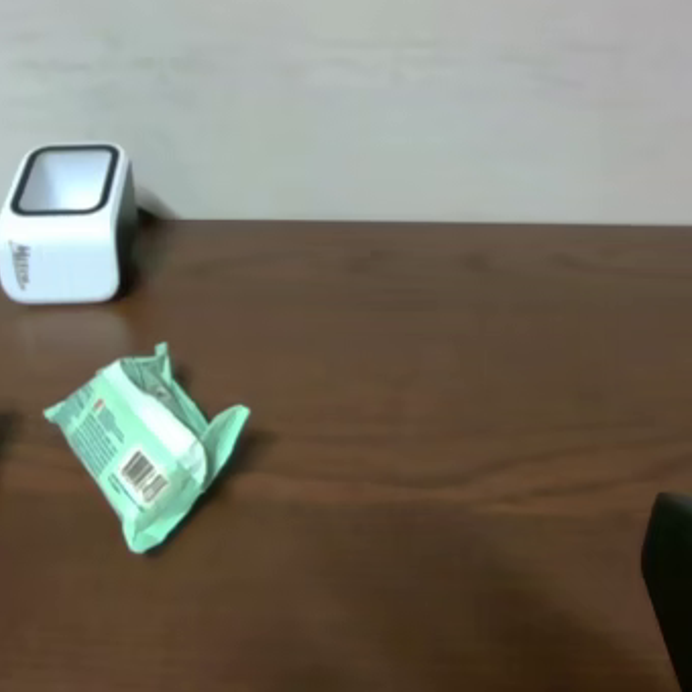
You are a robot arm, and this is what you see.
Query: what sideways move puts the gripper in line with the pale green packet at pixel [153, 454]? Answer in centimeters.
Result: left: 6.8 centimeters
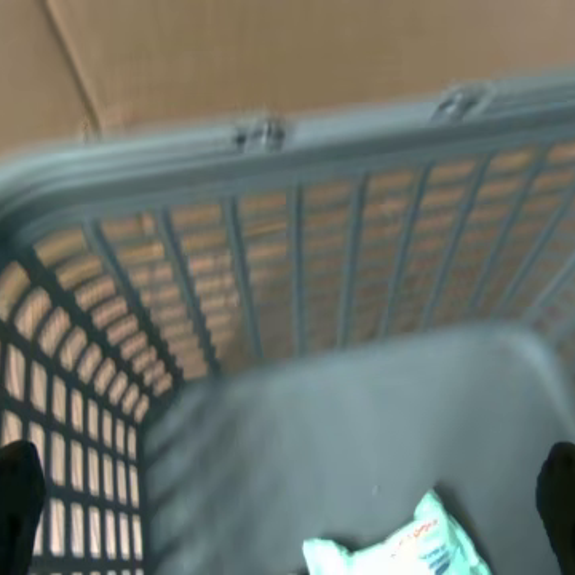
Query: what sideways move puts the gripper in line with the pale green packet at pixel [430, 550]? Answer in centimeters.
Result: right: 9.5 centimeters
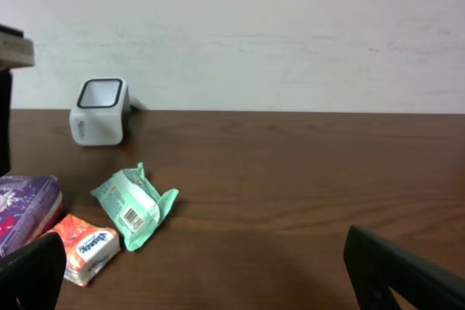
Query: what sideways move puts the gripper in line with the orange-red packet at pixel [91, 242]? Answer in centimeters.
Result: left: 10.2 centimeters
